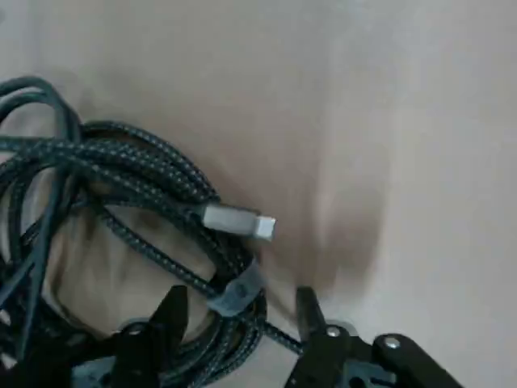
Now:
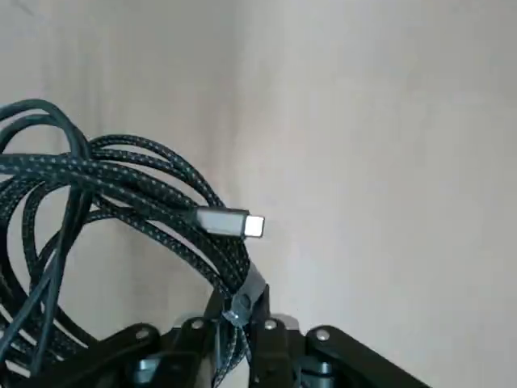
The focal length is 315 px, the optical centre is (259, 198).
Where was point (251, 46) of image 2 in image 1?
[404, 75]
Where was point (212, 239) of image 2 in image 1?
moved
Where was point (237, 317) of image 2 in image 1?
moved
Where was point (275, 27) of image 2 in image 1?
[460, 34]
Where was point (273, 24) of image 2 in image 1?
[457, 29]
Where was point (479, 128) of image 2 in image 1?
out of view
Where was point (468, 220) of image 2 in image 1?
out of view
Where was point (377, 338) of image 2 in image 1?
out of view
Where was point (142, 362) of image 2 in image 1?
on the gripper
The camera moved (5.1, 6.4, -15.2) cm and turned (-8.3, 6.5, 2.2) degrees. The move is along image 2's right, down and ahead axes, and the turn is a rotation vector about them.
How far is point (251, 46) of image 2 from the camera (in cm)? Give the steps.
Match in image 1: (404, 75)
Lens distortion: small
Without the rotation = (404, 75) rotated by (8.3, -6.5, -2.2) degrees = (365, 21)
Parallax in x = 365 − 251 = 114 px
Pixels from centre = 365 − 259 = 106 px
Depth = (focal length × move right − pixels from centre × move ahead) / parallax = (315 × 5.1 − 106 × (-15.2)) / 114 = (1606.5 − (-1611.2)) / 114 = 3217.7 / 114 = 28.2 cm
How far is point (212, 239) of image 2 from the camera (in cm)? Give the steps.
Match in image 1: it moved, so can't triangulate
Estimated depth ≈ 14.4 cm
